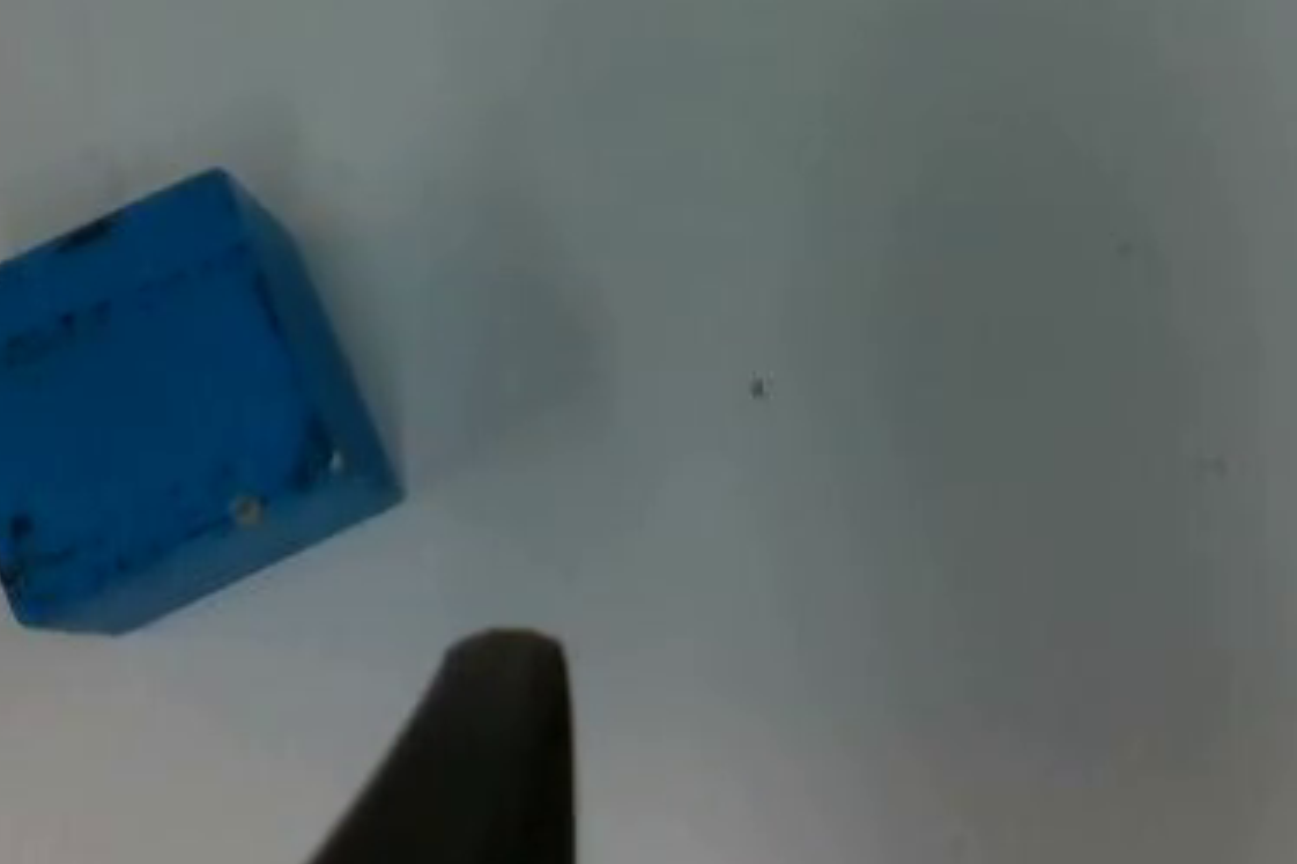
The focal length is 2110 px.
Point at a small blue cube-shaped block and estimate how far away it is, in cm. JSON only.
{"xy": [147, 393], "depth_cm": 30.0}
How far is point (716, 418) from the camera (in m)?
0.35
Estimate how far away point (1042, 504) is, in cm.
33.9
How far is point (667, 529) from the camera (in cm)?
34.2
